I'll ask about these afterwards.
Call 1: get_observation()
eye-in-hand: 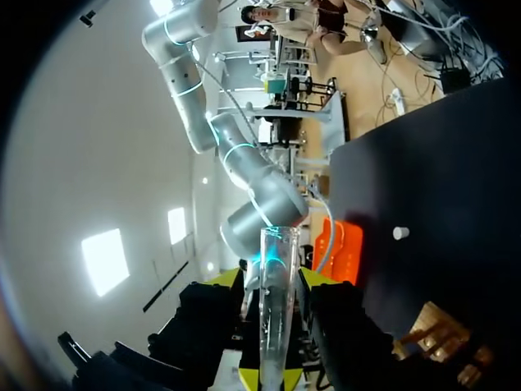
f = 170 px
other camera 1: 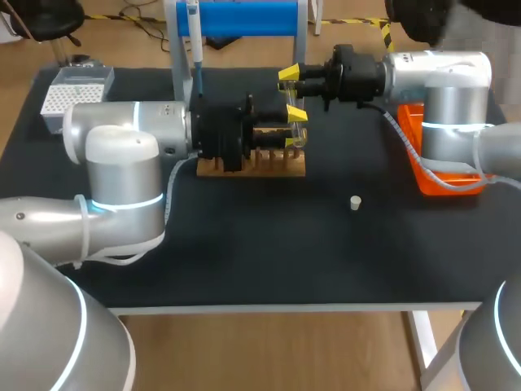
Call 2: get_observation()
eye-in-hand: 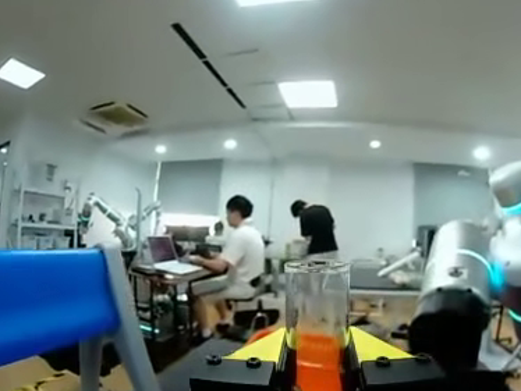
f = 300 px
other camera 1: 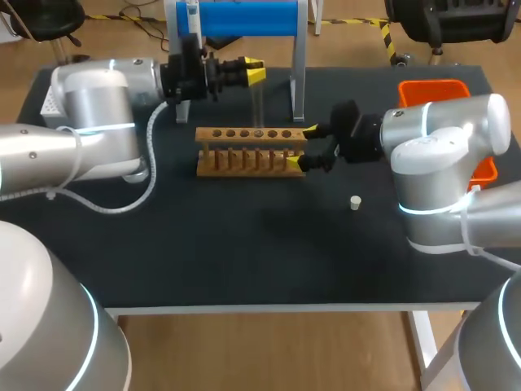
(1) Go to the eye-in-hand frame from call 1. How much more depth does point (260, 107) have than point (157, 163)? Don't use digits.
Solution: two hundred sixty-six centimetres
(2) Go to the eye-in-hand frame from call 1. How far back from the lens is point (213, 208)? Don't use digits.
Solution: five hundred fourteen centimetres
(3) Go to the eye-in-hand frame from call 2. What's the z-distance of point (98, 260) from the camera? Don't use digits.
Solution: twenty-two centimetres
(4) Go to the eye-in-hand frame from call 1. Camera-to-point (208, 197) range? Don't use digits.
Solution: four hundred sixty-eight centimetres
